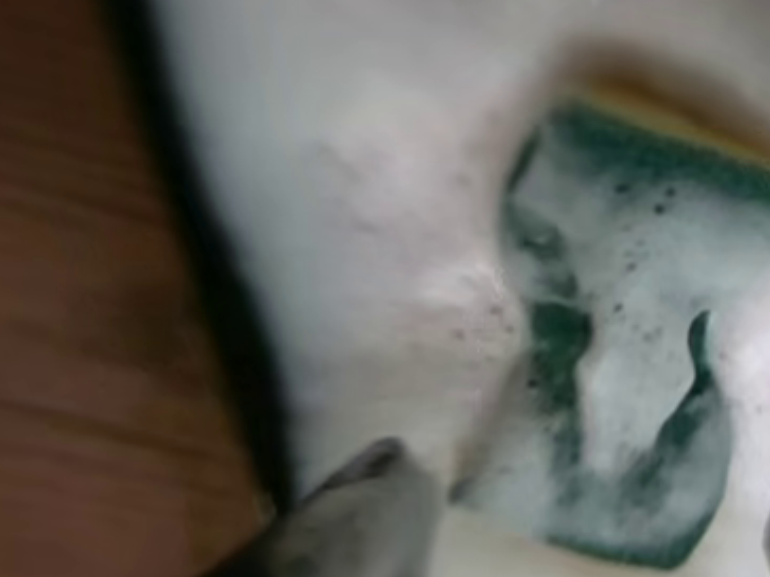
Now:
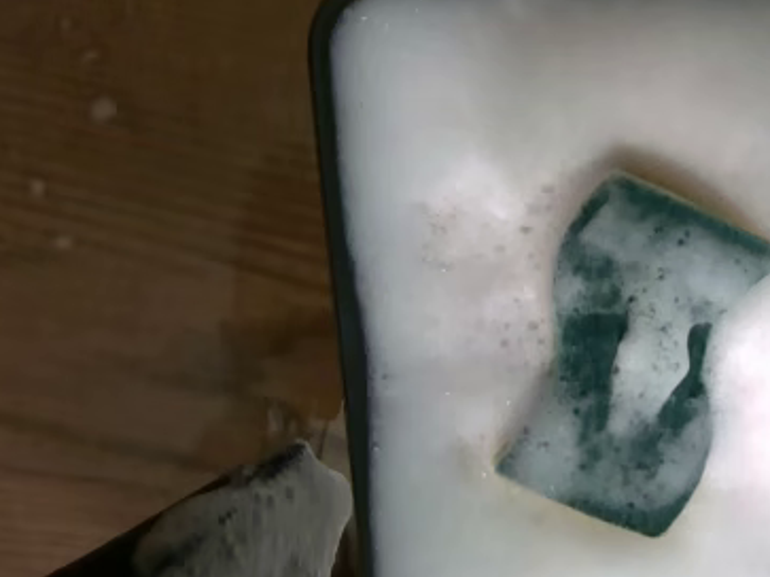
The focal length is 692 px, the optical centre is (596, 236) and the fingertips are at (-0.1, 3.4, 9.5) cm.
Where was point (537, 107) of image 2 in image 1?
out of view
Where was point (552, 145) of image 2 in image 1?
[499, 47]
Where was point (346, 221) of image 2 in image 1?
[197, 177]
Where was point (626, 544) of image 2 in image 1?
out of view
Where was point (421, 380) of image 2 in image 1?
[349, 381]
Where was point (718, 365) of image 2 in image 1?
[734, 352]
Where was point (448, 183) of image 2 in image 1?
[348, 113]
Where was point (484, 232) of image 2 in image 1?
[412, 181]
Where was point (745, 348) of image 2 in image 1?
out of view
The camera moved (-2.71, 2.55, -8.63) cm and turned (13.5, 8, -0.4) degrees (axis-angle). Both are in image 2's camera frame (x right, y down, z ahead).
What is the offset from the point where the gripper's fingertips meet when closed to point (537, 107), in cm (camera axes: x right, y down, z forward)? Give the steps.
Match in image 1: out of view, so can't triangulate
Depth by eye ≈ 23.4 cm
Right of the camera = (x − centre x) × depth ÷ focal length = (537 − 596) × 23.4 ÷ 692 = -2.0 cm
Down from the camera = (y − centre y) × depth ÷ focal length = (107 − 236) × 23.4 ÷ 692 = -4.4 cm
Offset = (right, down, depth) − fingertips = (-2.0, -4.4, 23.4) − (-0.1, 3.4, 9.5) = (-1.9, -7.8, 13.9) cm
Is that point where the fingertips would close? no
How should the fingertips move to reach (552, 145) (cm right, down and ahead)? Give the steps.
Match in image 1: (499, 47)
Lens distortion: small
With the camera's turn undone = (499, 47) rotated by (-13.5, -8, 0.4) degrees = (404, 211)
Shift in x = 404 − 552 = -148 px
Pixels from centre = 404 − 596 = -192 px
Depth = (focal length × move right − pixels from centre × move ahead) ÷ shift = (692 × (-2.71) − (-192) × (-8.63)) ÷ (-148) = (-1875.32 − 1656.96) ÷ (-148) = -3532.28 ÷ (-148) = 23.9 cm
Right of the camera = (x − centre x) × depth ÷ focal length = (552 − 596) × 23.9 ÷ 692 = -1.5 cm
Down from the camera = (y − centre y) × depth ÷ focal length = (145 − 236) × 23.9 ÷ 692 = -3.1 cm
Offset = (right, down, depth) − fingertips = (-1.5, -3.1, 23.9) − (-0.1, 3.4, 9.5) = (-1.4, -6.5, 14.4) cm
Is that point where the fingertips would close? no
